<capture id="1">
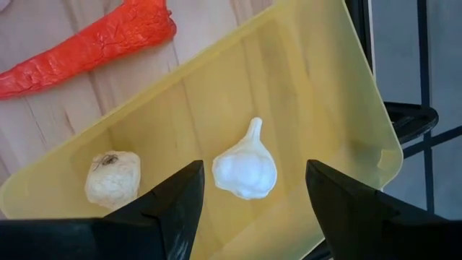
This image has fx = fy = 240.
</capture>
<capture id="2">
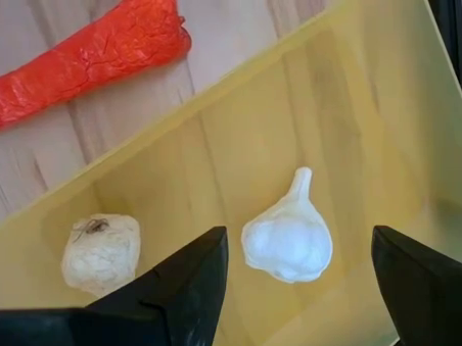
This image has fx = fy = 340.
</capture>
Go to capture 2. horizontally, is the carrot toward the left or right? left
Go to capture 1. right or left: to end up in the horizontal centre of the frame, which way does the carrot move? right
